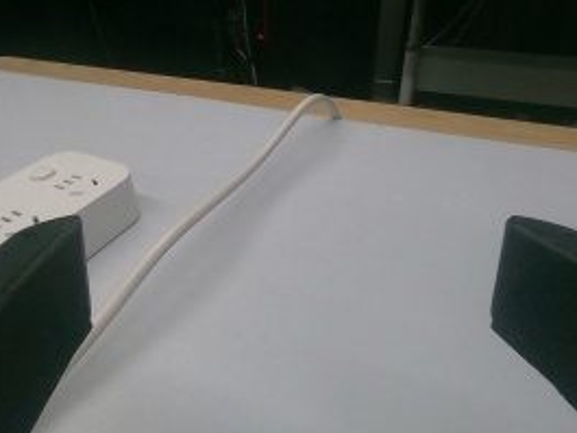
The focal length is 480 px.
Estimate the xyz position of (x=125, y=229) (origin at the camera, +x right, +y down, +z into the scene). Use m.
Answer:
(-0.098, 0.008, 0.277)

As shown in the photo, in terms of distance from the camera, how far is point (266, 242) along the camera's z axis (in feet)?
0.89

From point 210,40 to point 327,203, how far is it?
1.52 meters

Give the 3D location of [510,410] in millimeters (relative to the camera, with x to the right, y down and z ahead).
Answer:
(83, 73, 190)

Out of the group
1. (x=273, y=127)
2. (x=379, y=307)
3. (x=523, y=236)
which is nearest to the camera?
(x=523, y=236)

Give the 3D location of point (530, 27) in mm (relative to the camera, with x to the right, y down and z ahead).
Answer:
(851, -674, 1757)

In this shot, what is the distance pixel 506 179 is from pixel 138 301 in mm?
253

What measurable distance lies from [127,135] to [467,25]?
180.3 cm

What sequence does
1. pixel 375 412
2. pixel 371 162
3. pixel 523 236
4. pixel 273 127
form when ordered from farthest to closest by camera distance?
pixel 273 127, pixel 371 162, pixel 375 412, pixel 523 236

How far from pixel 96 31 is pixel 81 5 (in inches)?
3.87

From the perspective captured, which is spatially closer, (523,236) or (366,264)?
(523,236)

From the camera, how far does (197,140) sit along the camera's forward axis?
1.244 feet

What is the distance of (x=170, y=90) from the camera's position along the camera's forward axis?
53.7cm

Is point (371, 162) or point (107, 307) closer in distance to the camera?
point (107, 307)

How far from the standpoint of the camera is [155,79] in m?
0.57

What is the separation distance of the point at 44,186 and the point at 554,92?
5.386 ft

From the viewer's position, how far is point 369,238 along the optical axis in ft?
0.91

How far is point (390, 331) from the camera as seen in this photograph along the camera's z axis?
0.22 meters

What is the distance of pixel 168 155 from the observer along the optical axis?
0.36 meters

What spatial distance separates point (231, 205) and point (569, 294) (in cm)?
23.5

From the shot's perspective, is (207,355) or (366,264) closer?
(207,355)

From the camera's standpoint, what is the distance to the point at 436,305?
23.4 cm

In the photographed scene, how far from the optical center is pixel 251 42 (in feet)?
6.88
